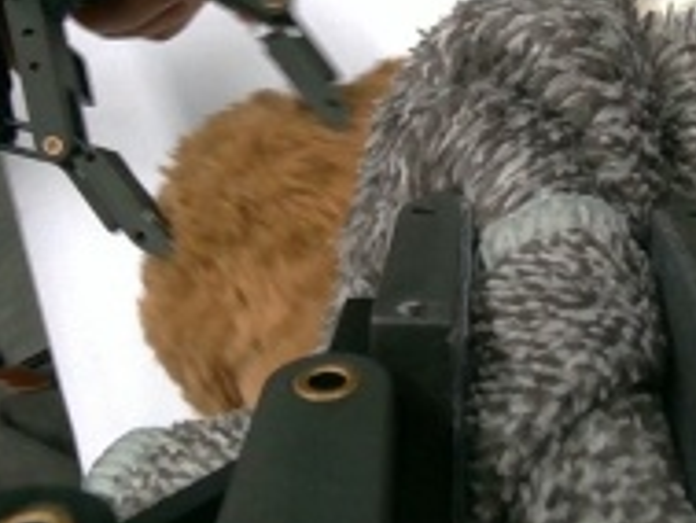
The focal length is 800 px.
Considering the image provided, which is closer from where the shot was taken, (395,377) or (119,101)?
(395,377)

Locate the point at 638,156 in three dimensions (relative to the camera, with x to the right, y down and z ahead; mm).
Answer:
(38, -14, 101)

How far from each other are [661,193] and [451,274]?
4.0 cm

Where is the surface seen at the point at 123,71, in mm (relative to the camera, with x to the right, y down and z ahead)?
(-120, -104, 453)

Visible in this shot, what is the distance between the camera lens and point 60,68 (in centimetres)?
24.7

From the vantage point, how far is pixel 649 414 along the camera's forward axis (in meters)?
0.078

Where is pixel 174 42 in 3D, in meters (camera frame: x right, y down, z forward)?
(-0.094, -0.122, 0.455)

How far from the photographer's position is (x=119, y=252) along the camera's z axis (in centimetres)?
38.8

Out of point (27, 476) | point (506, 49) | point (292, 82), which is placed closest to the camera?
point (506, 49)

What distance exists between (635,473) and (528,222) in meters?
0.031

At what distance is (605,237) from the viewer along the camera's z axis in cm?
8.7

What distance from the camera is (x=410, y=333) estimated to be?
2.85 inches

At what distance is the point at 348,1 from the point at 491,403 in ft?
1.295

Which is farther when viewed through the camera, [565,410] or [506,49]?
[506,49]

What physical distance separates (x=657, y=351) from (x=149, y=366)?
29.4 cm

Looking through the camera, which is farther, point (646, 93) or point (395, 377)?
point (646, 93)

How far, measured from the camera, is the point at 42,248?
40.1 centimetres

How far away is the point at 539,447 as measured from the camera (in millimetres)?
76

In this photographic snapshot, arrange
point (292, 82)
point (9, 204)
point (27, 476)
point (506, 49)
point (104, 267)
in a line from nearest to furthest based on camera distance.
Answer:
1. point (506, 49)
2. point (292, 82)
3. point (104, 267)
4. point (27, 476)
5. point (9, 204)

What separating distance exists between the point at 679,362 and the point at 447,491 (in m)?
0.027

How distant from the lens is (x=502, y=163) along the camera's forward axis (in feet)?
0.325

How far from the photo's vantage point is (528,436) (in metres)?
0.076

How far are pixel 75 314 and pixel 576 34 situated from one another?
314mm
